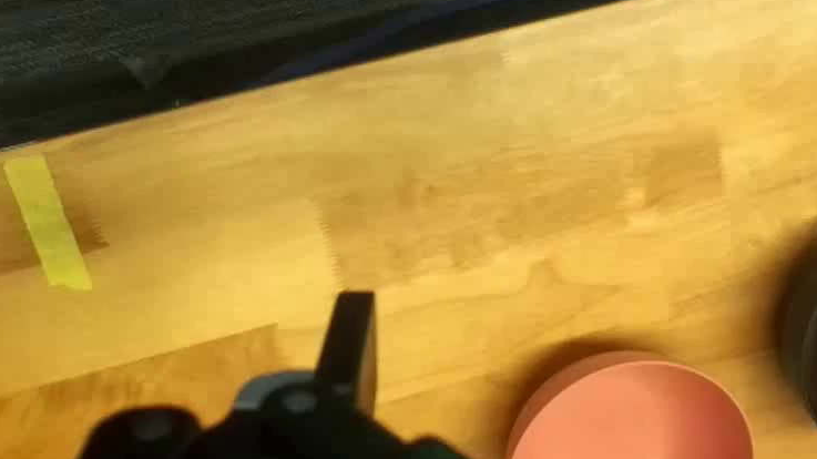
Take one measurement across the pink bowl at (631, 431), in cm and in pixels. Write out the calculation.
True span ≈ 16.3 cm
Edges: (510, 434), (745, 420)
Span in the image = √((745 - 510)² + (434 - 420)²) = 235 px
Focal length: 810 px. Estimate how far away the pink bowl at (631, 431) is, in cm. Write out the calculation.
Depth = focal length · true span / span in the image = 810 · 16.3 / 235 = 56.2 cm
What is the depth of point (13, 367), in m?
0.527
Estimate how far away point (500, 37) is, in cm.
51.9
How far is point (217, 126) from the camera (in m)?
0.508
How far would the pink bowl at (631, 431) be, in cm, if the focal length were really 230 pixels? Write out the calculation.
Depth = focal length · true span / span in the image = 230 · 16.3 / 235 = 16.0 cm
